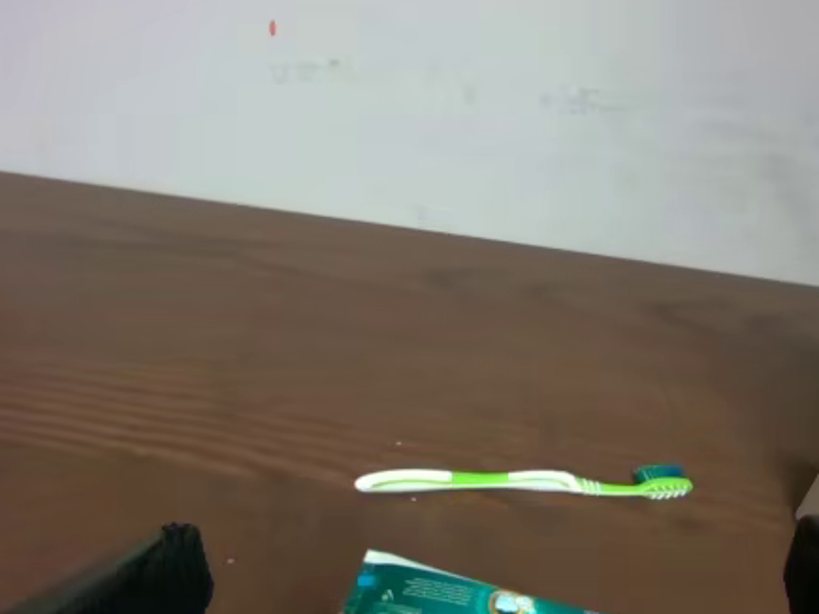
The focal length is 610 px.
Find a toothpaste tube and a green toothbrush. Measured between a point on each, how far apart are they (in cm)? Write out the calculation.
Toothpaste tube: pixel (413, 596), depth ≈ 26.0 cm
Green toothbrush: pixel (659, 483), depth ≈ 34.9 cm
Gap across the image ≈ 13.3 cm
Depth gap = 34.9 − 26.0 = 8.9 cm
Distance = √(gap across the image² + depth gap²) = √(13.3² + 8.9²) = 16.0 cm
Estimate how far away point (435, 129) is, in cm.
55.7
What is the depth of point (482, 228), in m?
0.608
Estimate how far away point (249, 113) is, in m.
0.555
